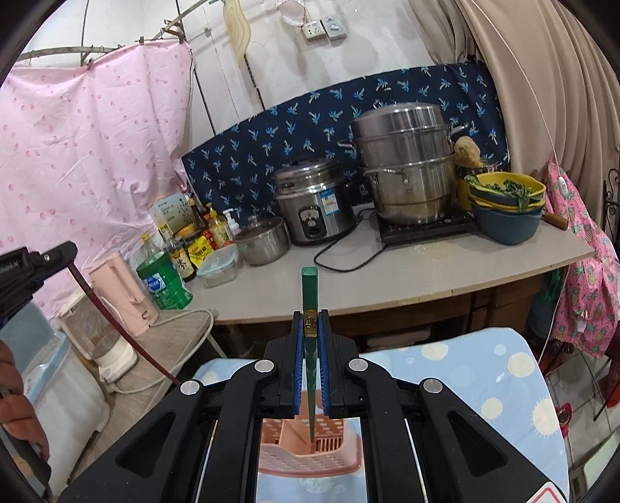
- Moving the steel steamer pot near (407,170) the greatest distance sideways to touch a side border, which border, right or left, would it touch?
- Left.
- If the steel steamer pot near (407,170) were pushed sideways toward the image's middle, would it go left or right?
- Left.
